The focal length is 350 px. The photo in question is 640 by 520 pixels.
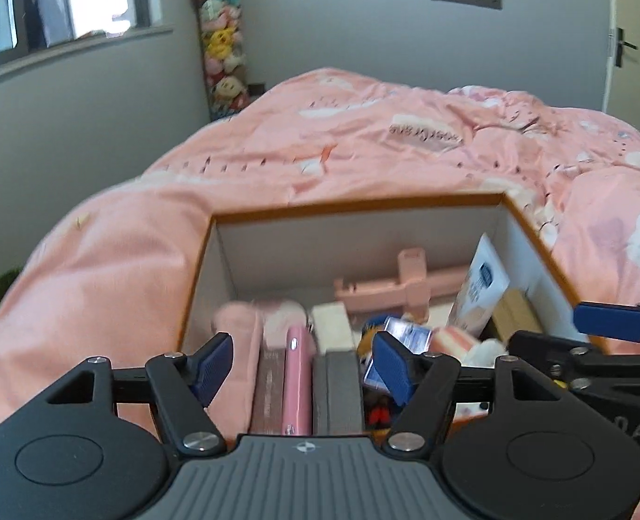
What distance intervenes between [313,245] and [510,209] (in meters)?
0.197

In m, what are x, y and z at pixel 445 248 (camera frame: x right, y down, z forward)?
(0.131, -0.012, 0.347)

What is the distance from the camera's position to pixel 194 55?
175.8cm

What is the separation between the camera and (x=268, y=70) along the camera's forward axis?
1970 mm

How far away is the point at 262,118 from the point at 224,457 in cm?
87.1

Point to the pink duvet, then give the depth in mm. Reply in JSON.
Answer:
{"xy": [397, 145], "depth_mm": 662}

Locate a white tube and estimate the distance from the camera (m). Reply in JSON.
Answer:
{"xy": [481, 286], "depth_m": 0.260}

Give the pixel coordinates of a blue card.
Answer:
[406, 332]

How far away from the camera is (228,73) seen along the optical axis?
1870 millimetres

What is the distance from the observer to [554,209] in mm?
440

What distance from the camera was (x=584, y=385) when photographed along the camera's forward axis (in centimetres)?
9.1

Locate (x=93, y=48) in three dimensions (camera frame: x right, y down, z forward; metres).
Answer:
(-0.965, -0.915, 1.065)

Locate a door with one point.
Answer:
(631, 37)

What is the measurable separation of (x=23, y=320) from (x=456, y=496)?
0.929 ft

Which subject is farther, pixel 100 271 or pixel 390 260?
pixel 390 260

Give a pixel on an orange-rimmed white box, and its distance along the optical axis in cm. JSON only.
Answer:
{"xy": [350, 208], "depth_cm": 30.9}

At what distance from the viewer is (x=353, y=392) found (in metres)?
0.215

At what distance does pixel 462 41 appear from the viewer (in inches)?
62.35

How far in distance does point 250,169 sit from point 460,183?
1.143ft

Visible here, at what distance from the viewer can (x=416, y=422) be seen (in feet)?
0.209

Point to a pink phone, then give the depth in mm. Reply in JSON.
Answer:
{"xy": [299, 379], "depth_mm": 220}

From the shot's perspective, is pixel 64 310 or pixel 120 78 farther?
pixel 120 78
